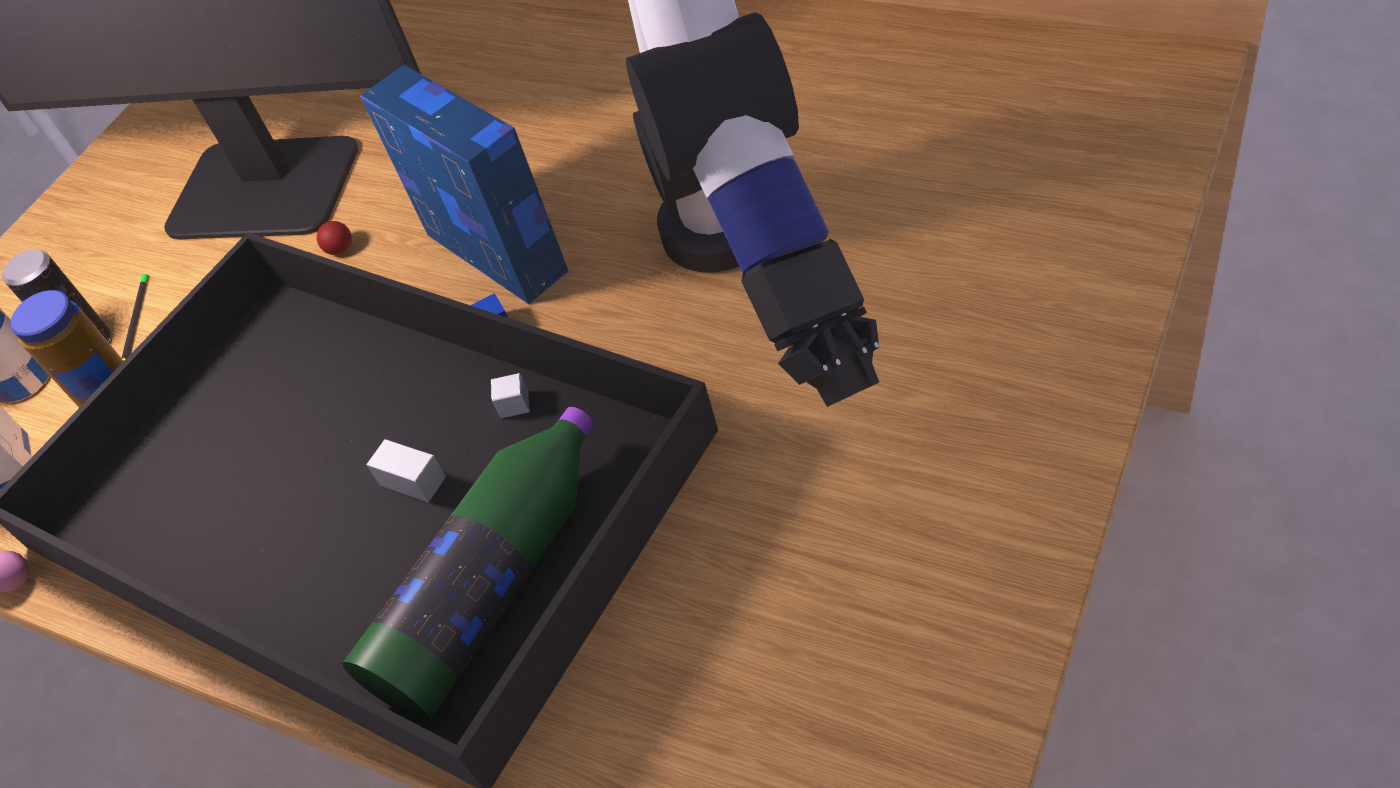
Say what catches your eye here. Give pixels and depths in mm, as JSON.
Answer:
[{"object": "box", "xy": [406, 470], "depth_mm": 1238}]

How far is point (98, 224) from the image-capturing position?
5.358ft

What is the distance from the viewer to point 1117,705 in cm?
172.8

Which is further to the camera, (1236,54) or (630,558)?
(1236,54)

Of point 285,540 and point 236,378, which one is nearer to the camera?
point 285,540

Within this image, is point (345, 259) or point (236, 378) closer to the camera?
point (236, 378)

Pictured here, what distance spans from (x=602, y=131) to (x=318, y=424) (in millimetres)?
499

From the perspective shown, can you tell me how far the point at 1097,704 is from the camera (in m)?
1.734

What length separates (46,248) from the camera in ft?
5.321

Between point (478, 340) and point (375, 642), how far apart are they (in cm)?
38.6

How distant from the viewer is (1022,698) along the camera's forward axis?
1.030m

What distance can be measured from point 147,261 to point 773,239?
3.147ft

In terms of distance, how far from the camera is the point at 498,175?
4.203 ft

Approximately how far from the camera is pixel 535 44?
5.584 ft

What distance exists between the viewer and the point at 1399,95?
2325mm

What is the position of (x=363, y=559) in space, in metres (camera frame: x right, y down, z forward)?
(-0.321, 0.158, 1.230)

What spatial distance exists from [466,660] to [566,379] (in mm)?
330

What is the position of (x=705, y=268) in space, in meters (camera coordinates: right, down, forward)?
(0.006, -0.134, 1.376)
